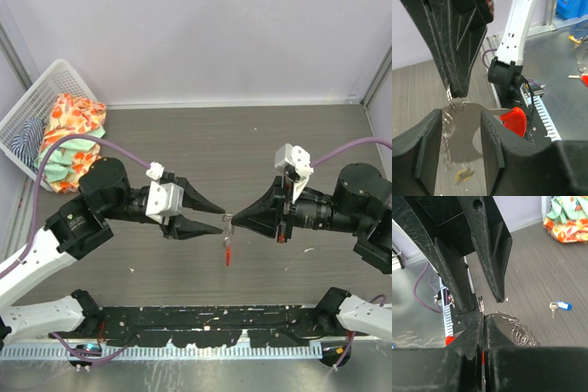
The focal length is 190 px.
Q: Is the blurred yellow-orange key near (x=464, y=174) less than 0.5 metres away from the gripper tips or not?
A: yes
